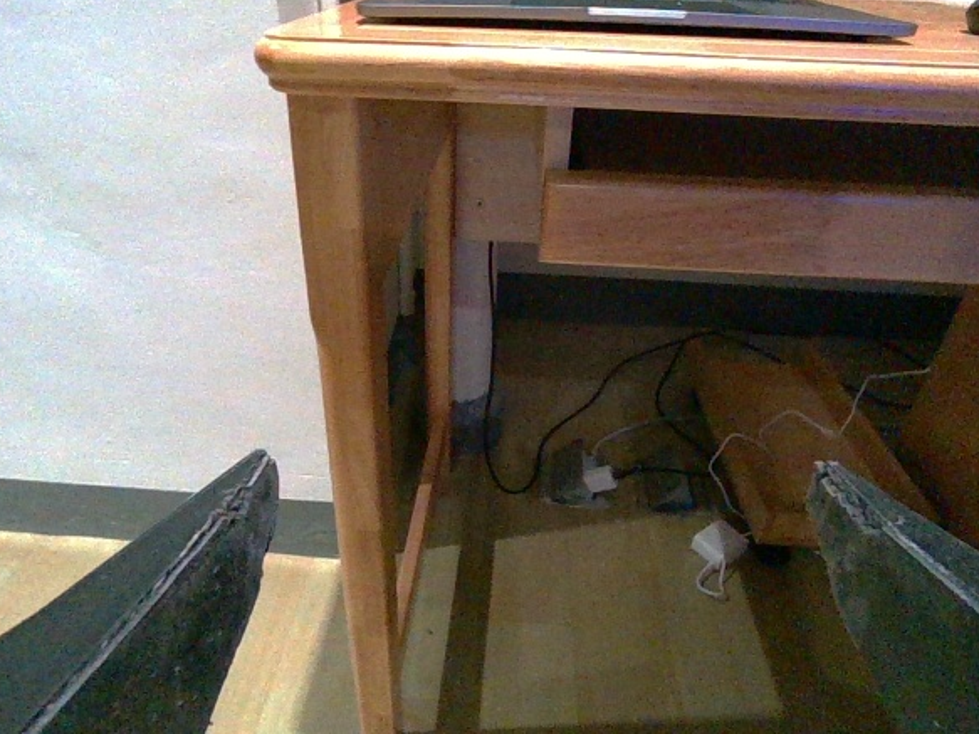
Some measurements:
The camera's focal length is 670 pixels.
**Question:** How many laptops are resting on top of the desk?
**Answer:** There is one laptop on the desk.

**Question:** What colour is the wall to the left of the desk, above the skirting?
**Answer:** The wall is white.

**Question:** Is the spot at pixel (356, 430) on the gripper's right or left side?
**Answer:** left

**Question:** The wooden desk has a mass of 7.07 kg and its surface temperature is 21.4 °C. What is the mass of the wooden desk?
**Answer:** 7.07 kg

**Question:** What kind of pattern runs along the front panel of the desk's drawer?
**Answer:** wood grain

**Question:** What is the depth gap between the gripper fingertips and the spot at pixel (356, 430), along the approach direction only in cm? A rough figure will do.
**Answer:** 27

